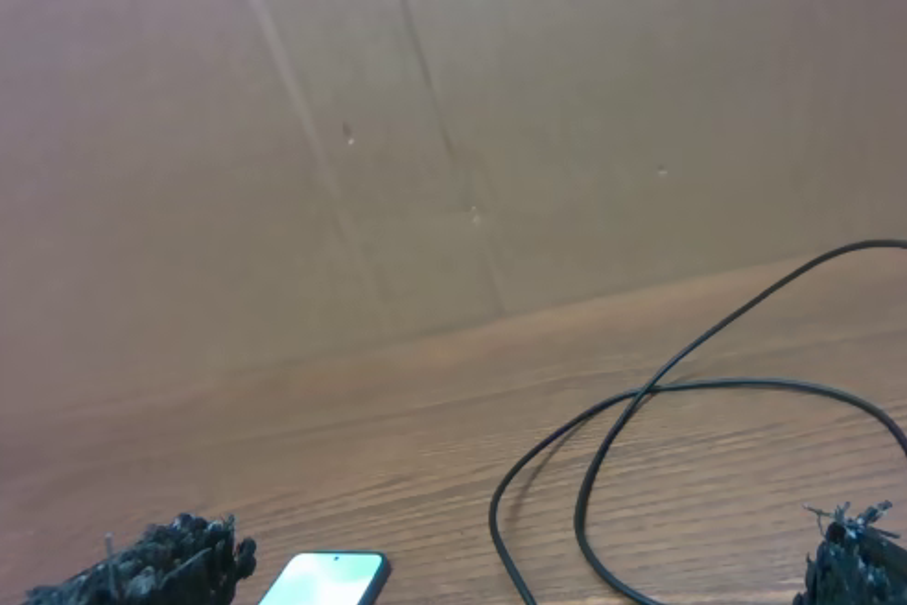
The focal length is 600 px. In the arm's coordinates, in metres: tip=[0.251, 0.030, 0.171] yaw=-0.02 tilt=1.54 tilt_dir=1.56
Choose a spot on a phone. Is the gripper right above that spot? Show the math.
Phone: at (314, 602)
Where the gripper would land: below the picture
Gap right in the picture ≈ -0.183 m
Gap up in the picture ≈ 0.169 m
Picture right, in the arm's axes = (cos(yaw), sin(yaw)) = (cos(-0.02), sin(-0.02)) = (1.000, -0.020)
Picture up, in the arm's axes = (-sin(yaw), cos(yaw)) = (0.020, 1.000)
Move = gap right * picture right + gap up * picture up = -0.183 * (1.000, -0.020) + 0.169 * (0.020, 1.000) = (-0.180, 0.173) m
Goal = tip + move = (0.251, 0.030) + (-0.180, 0.173) = (0.071, 0.203) m
Distance to move = sqrt((-0.180)^2 + 0.173^2) = 0.250 m
Lined up (within 0.02 m)? 0.250 >= 0.02, so no
